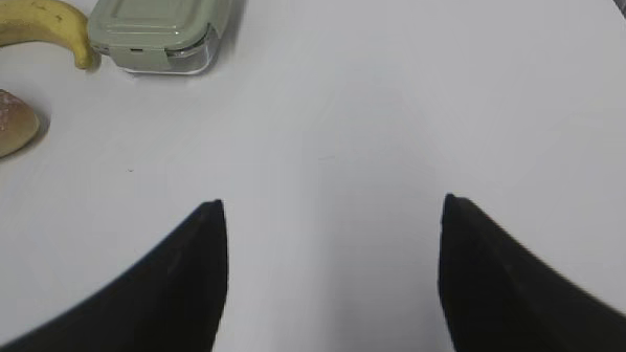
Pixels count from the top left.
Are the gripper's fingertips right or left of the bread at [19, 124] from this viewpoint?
Right

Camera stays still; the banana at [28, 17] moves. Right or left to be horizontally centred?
Right

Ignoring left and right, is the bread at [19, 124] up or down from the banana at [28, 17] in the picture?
Down

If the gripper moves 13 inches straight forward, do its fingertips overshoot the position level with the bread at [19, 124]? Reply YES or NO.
YES

